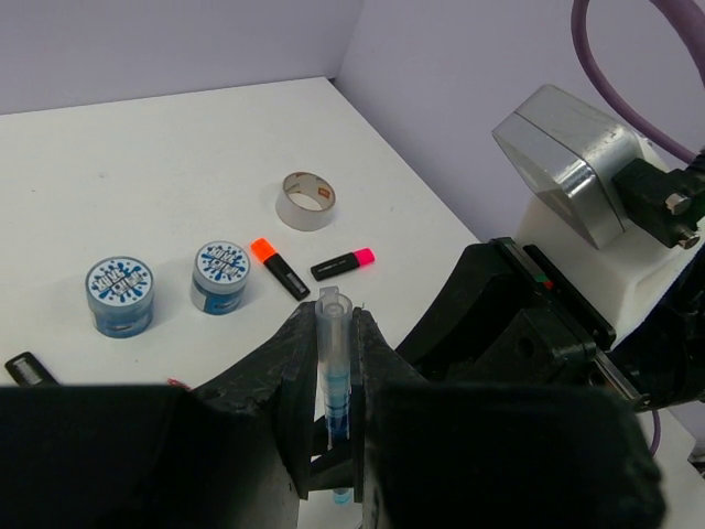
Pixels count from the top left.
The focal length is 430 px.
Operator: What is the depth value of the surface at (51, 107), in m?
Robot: 0.626 m
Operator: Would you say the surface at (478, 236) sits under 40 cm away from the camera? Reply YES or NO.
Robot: NO
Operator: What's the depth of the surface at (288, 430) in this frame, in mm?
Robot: 81 mm
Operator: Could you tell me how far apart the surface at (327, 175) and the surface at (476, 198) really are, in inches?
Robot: 11.6 in
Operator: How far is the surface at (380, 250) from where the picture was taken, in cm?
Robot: 70.3 cm
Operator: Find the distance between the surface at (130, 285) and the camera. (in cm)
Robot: 44.5 cm
